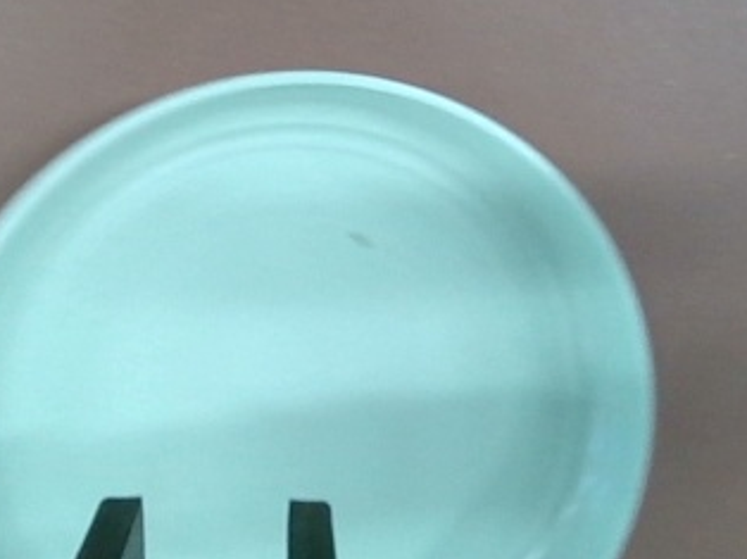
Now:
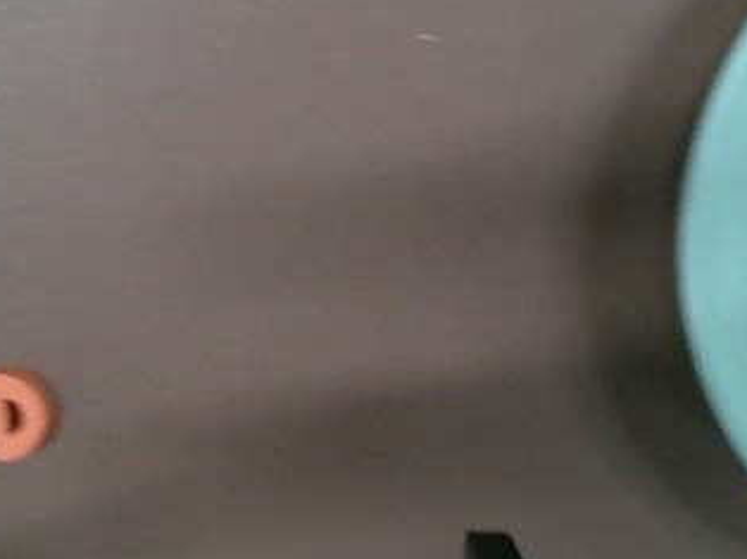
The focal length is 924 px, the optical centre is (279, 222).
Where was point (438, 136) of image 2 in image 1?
out of view
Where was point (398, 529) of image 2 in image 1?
out of view
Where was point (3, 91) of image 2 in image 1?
out of view
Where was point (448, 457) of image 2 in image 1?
out of view
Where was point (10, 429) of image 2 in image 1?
out of view
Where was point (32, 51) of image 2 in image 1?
out of view
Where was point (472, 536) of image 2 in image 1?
on the gripper
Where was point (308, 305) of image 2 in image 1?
out of view
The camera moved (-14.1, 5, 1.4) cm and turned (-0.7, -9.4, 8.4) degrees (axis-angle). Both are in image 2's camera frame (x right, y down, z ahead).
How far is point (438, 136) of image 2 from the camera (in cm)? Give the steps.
In image 1: out of view, so can't triangulate
Estimated depth ≈ 24.7 cm
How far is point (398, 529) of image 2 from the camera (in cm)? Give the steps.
In image 1: out of view, so can't triangulate
Estimated depth ≈ 26.2 cm
